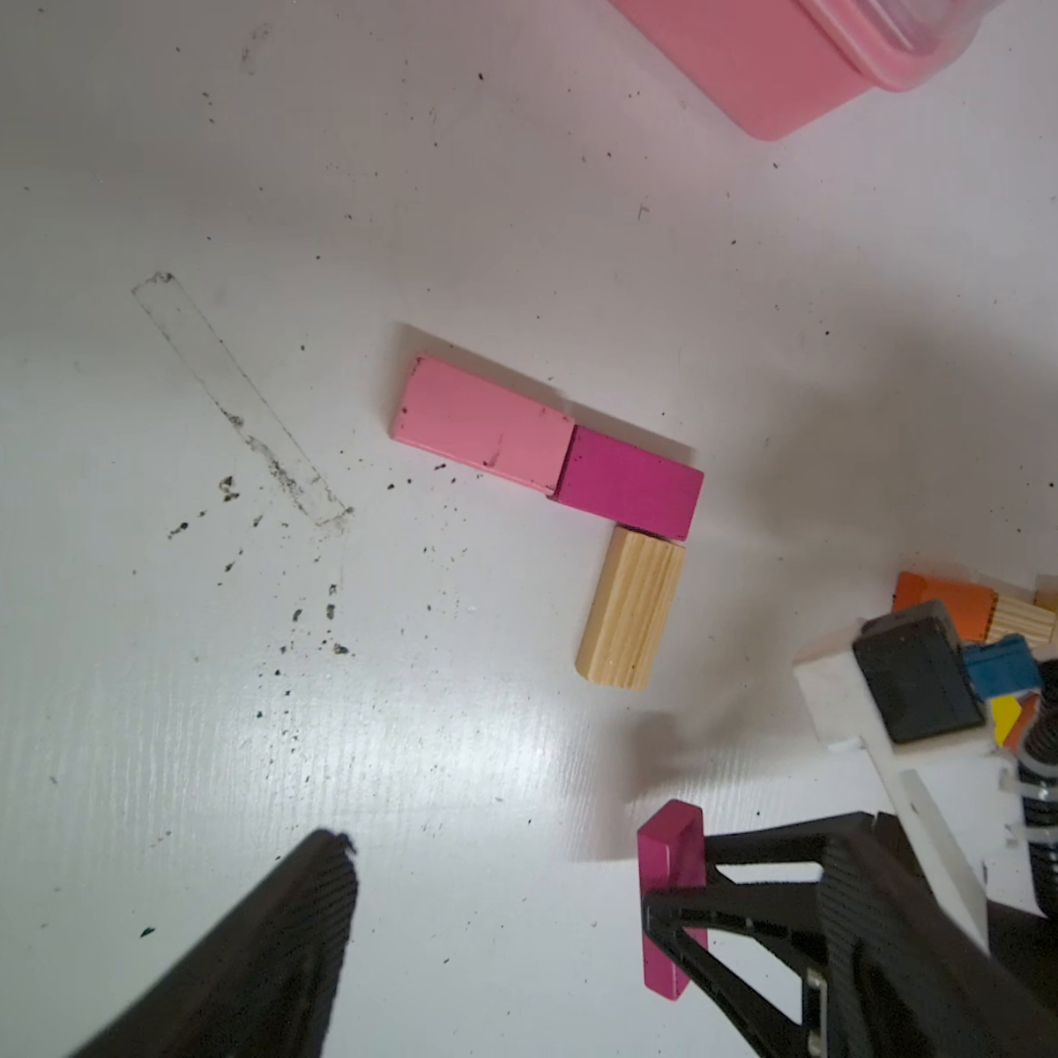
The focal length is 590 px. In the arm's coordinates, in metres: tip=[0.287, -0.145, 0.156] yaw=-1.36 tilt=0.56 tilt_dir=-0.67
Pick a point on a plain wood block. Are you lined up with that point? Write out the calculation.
Plain wood block: at (630, 607)
Where the gripper would land: (427, 628)
Gap right in the image ≈ 0.077 m
Gap up in the image ≈ 0.002 m
Image right, in the arm's axes = (cos(yaw), sin(yaw)) = (cos(-1.36), sin(-1.36)) = (0.209, -0.978)
Image up, in the arm's axes = (-sin(yaw), cos(yaw)) = (0.978, 0.209)
Move = gap right × image right + gap up × image up = 0.077 × (0.209, -0.978) + 0.002 × (0.978, 0.209) = (0.018, -0.075) m
New position = tip + move = (0.287, -0.145) + (0.018, -0.075) = (0.305, -0.220) m
Distance to move = √(0.018² + (-0.075)²) = 0.077 m
Lined up (within 0.02 m)? 0.077 ≥ 0.02, so no
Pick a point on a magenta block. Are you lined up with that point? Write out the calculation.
Magenta block: at (630, 482)
Where the gripper would land: (427, 628)
Gap right in the image ≈ 0.076 m
Gap up in the image ≈ 0.049 m
Image right, in the arm's axes = (cos(yaw), sin(yaw)) = (cos(-1.36), sin(-1.36)) = (0.209, -0.978)
Image up, in the arm's axes = (-sin(yaw), cos(yaw)) = (0.978, 0.209)
Move = gap right × image right + gap up × image up = 0.076 × (0.209, -0.978) + 0.049 × (0.978, 0.209) = (0.064, -0.064) m
New position = tip + move = (0.287, -0.145) + (0.064, -0.064) = (0.351, -0.209) m
Distance to move = √(0.064² + (-0.064)²) = 0.091 m
Lined up (within 0.02 m)? 0.091 ≥ 0.02, so no
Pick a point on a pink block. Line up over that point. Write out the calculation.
Pink block: at (484, 437)
Where the gripper would land: (427, 628)
Gap right in the image ≈ 0.018 m
Gap up in the image ≈ 0.066 m
Image right, in the arm's axes = (cos(yaw), sin(yaw)) = (cos(-1.36), sin(-1.36)) = (0.209, -0.978)
Image up, in the arm's axes = (-sin(yaw), cos(yaw)) = (0.978, 0.209)
Move = gap right × image right + gap up × image up = 0.018 × (0.209, -0.978) + 0.066 × (0.978, 0.209) = (0.068, -0.004) m
New position = tip + move = (0.287, -0.145) + (0.068, -0.004) = (0.355, -0.149) m
Distance to move = √(0.068² + (-0.004)²) = 0.068 m
Lined up already (within 0.02 m)? 0.068 ≥ 0.02, so no
